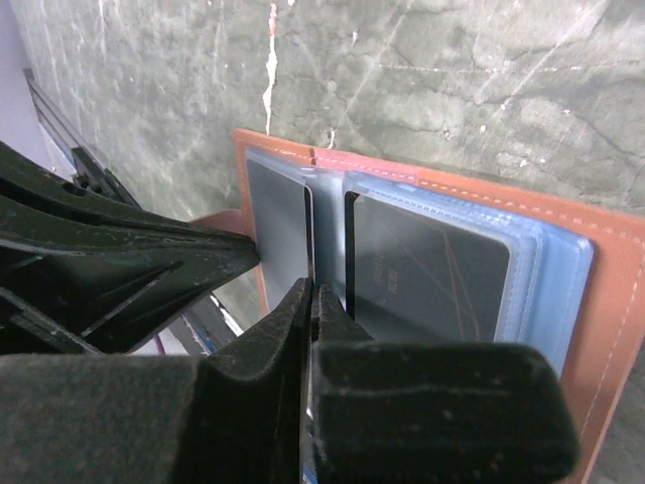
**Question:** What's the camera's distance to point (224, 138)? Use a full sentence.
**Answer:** The z-distance from the camera to point (224, 138) is 7.5 inches.

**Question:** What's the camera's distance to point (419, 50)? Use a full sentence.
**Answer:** The z-distance from the camera to point (419, 50) is 4.0 inches.

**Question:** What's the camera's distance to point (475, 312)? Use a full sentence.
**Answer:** The z-distance from the camera to point (475, 312) is 4.2 inches.

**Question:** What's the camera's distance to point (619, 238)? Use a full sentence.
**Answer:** The z-distance from the camera to point (619, 238) is 3.2 inches.

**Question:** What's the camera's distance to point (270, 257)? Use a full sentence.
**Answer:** The z-distance from the camera to point (270, 257) is 7.3 inches.

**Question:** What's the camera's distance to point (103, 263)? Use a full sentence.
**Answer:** The z-distance from the camera to point (103, 263) is 6.2 inches.

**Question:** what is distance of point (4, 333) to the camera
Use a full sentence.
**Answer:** The distance between the lens and point (4, 333) is 5.9 inches.

